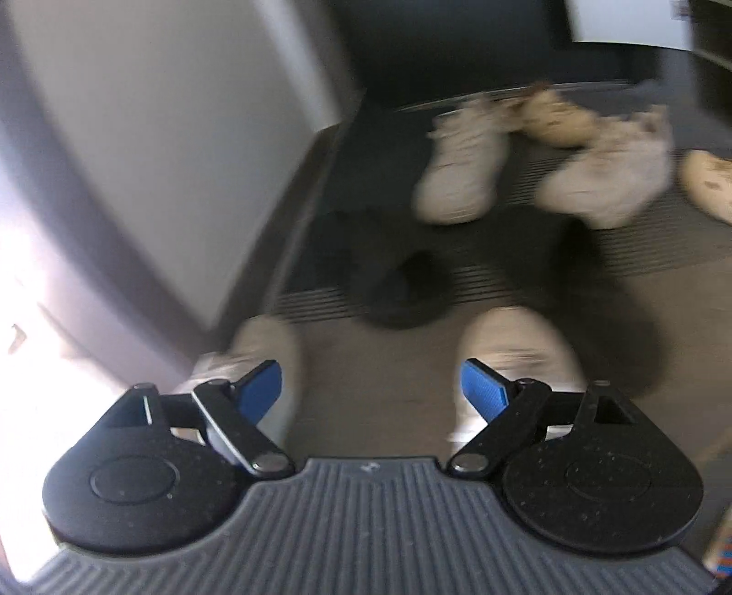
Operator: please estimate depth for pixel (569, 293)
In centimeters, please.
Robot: 32.2
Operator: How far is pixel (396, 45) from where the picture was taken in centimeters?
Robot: 78.6
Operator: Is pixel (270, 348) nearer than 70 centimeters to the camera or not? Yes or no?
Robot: yes
